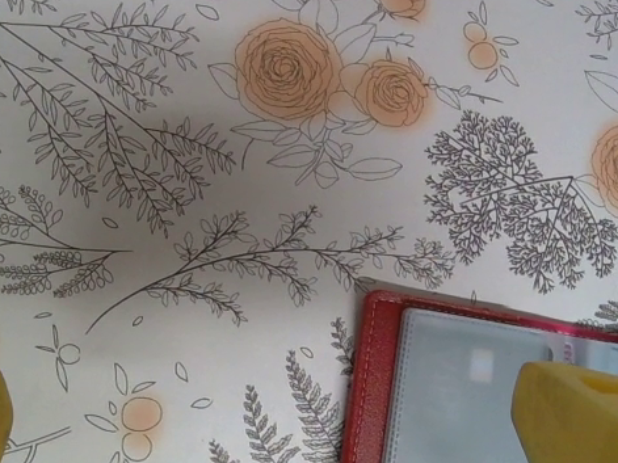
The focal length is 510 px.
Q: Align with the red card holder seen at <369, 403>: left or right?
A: I'd say right.
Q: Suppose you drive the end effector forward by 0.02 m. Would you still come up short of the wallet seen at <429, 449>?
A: Yes
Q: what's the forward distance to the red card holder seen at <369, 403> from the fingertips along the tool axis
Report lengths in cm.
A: 5.6 cm.
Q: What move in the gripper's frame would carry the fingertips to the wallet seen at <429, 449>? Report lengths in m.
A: The fingertips will meet the wallet seen at <429, 449> after a gripper-frame move of 0.059 m to the right, 0.081 m down and 0.051 m forward.
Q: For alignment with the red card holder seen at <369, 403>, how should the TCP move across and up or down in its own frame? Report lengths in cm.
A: It's 3.7 cm to the right and 6.5 cm down in the gripper's frame.
